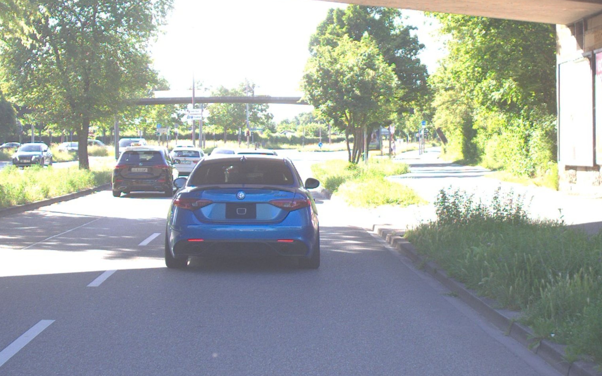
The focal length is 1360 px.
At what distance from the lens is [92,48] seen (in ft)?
169

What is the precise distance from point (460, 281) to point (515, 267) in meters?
2.62

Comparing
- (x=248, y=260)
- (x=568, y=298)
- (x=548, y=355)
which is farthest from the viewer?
(x=248, y=260)

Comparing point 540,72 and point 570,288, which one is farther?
point 540,72

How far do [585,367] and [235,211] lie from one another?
23.4 feet

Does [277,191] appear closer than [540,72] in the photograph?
Yes

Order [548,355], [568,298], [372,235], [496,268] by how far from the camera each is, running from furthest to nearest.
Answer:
[372,235], [496,268], [568,298], [548,355]

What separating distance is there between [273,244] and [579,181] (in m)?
22.1

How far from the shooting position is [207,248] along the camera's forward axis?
15.4 m

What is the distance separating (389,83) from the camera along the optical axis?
207ft

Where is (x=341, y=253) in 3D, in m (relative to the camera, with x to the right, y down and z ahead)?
(0.58, 0.92, 19.30)

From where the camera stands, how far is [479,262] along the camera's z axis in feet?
47.2

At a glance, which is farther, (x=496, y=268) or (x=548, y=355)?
(x=496, y=268)

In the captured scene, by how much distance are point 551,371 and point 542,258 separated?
2.84m

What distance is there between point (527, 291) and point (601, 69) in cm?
2215

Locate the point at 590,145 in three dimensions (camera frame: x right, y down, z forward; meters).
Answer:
(7.27, -1.05, 34.34)

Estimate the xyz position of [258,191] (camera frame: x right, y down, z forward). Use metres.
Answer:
(-0.48, 0.04, 15.45)

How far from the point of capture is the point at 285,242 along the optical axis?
15323 millimetres

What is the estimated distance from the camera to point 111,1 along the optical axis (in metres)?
53.1

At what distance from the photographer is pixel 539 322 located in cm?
1067

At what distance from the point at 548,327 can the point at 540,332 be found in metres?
0.58

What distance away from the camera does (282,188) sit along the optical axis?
1564 centimetres

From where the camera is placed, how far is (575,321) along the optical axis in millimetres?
10231
